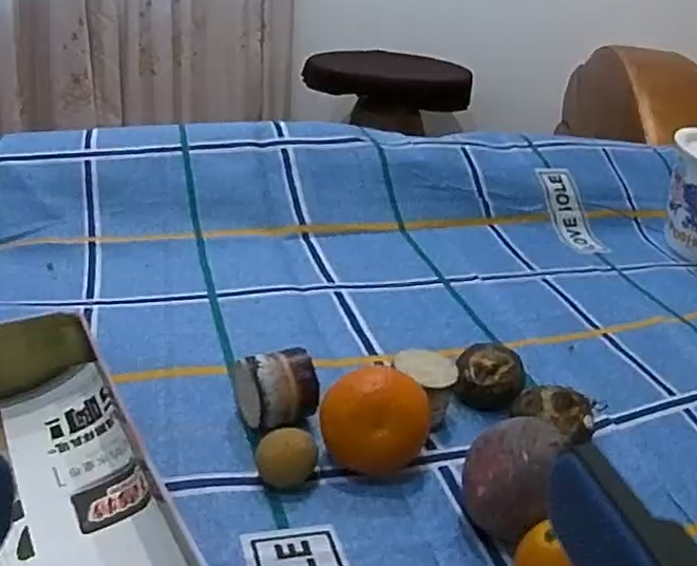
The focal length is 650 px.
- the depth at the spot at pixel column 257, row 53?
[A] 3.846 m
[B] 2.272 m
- B
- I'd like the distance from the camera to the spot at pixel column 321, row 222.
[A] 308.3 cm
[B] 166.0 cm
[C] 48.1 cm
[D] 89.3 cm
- C
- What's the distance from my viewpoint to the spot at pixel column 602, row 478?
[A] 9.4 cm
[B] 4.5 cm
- A
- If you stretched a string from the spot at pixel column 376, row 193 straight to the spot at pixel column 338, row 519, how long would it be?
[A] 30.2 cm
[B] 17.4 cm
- A
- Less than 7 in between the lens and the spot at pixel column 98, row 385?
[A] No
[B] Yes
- A
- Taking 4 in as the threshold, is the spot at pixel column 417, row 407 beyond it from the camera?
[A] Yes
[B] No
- A
